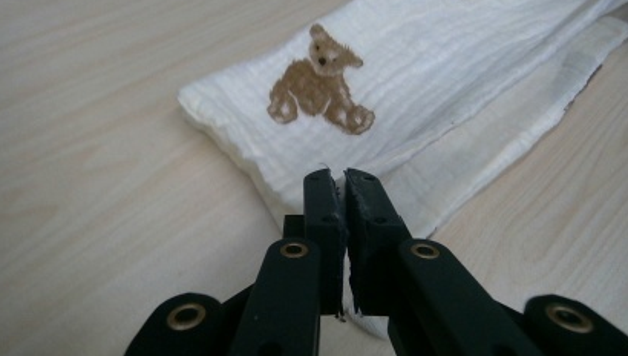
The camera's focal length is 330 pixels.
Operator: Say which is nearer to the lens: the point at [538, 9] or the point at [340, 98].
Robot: The point at [340, 98].
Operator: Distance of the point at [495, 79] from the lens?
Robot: 20.5 centimeters.
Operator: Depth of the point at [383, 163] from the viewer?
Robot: 17.1 centimeters.
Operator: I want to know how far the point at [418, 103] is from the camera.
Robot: 19.6 centimeters.
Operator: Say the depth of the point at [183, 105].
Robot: 17.9 centimeters.
